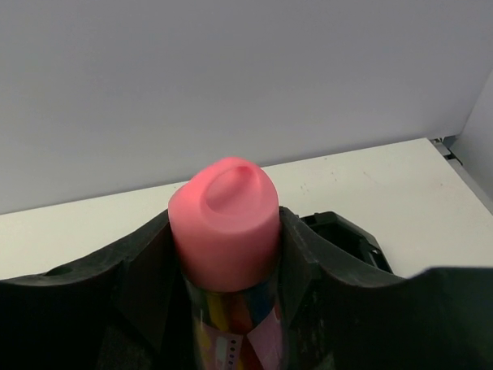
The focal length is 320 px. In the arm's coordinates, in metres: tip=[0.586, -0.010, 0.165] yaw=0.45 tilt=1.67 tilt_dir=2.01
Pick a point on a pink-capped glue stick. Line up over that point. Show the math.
Pink-capped glue stick: at (222, 213)
Going straight down, the gripper lands at: (258, 331)
Error right in the image ≈ 0.005 m (as if seen from straight overhead; perspective puts the point's pixel left of the landing spot)
Error up in the image ≈ -0.022 m (as if seen from straight overhead; perspective puts the point's pixel above the landing spot)
Image right, in the arm's axes = (cos(yaw), sin(yaw)) = (cos(0.45), sin(0.45)) = (0.900, 0.435)
Image up, in the arm's axes = (-sin(yaw), cos(yaw)) = (-0.435, 0.900)
Move = error right × image right + error up × image up = 0.005 × (0.900, 0.435) + (-0.022) × (-0.435, 0.900) = (0.014, -0.018) m
Target = tip + move = (0.586, -0.010) + (0.014, -0.018) = (0.600, -0.028) m
Length of the move = √(0.014² + (-0.018)²) = 0.023 m
Lined up before moving (within 0.02 m)? 0.023 ≥ 0.02, so no
